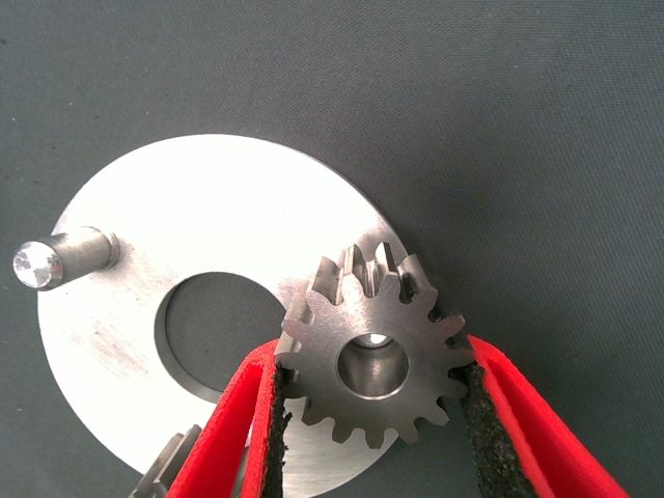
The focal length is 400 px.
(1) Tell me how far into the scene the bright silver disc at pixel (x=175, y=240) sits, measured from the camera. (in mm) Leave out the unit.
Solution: 125
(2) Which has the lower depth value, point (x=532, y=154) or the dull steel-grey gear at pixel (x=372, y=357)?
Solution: dull steel-grey gear at pixel (x=372, y=357)
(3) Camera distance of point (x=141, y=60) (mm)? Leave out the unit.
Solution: 121
